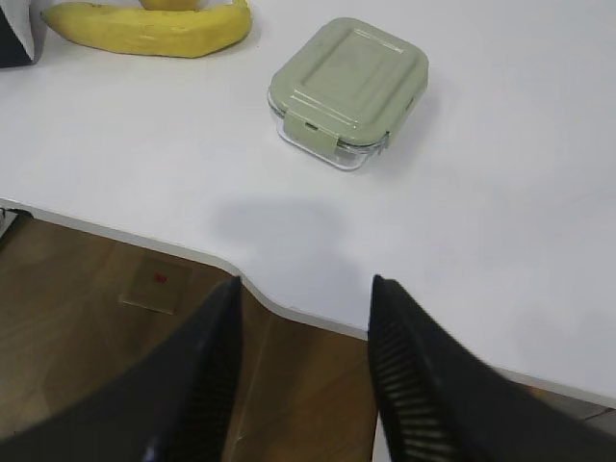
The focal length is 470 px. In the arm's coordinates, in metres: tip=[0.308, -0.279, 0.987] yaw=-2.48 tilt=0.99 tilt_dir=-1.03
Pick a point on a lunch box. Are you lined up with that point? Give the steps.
Lunch box: at (348, 89)
Where the gripper would land if lowered straight down: (241, 428)
Offset right in the picture ≈ 0.067 m
Offset up in the picture ≈ 0.244 m
Picture right, in the arm's axes = (cos(yaw), sin(yaw)) = (cos(-2.48), sin(-2.48)) = (-0.789, -0.614)
Picture up, in the arm's axes = (-sin(yaw), cos(yaw)) = (0.614, -0.789)
Move = offset right · picture right + offset up · picture up = 0.067 · (-0.789, -0.614) + 0.244 · (0.614, -0.789) = (0.097, -0.234) m
Goal = tip + move = (0.308, -0.279) + (0.097, -0.234) = (0.405, -0.513) m
Length of the move = √(0.097² + (-0.234)²) = 0.253 m
Lined up (within 0.02 m)? 0.253 ≥ 0.02, so no
